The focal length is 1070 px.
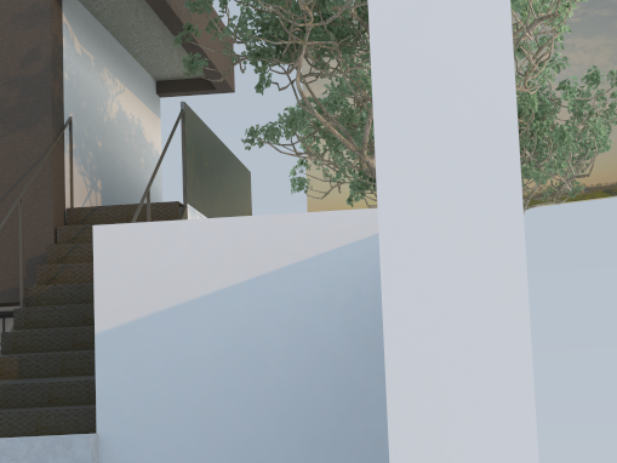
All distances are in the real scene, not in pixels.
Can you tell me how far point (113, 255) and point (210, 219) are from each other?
2.48ft

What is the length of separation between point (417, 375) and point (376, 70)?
3.43 ft

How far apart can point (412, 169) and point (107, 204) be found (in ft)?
28.5

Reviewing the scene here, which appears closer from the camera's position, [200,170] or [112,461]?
[112,461]

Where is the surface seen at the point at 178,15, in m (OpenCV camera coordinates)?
(-1.35, -2.26, 11.56)

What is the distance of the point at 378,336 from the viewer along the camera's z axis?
7.55 m

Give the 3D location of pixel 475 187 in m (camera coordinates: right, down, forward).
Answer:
(0.56, -0.15, 3.56)

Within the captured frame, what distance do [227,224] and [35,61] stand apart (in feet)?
12.4

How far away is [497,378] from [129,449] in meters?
4.78

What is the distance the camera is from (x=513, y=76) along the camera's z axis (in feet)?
11.8

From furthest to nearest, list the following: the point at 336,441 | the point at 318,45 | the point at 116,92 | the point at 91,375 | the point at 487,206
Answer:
the point at 116,92
the point at 318,45
the point at 91,375
the point at 336,441
the point at 487,206

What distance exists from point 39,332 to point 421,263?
5987 millimetres

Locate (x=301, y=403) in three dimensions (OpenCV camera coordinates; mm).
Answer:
(-51, 1217, 7559)

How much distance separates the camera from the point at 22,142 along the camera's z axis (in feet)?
34.5

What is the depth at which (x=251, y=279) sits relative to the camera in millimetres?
7763

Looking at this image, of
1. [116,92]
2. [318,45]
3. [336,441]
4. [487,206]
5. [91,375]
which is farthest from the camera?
[116,92]

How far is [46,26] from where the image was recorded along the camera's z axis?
35.0 ft

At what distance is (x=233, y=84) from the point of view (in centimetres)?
1408

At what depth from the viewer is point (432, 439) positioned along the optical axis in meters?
3.44

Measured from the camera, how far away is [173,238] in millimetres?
7901

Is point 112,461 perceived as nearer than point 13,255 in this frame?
Yes

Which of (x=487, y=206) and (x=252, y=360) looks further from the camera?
(x=252, y=360)

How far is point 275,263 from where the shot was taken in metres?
7.76
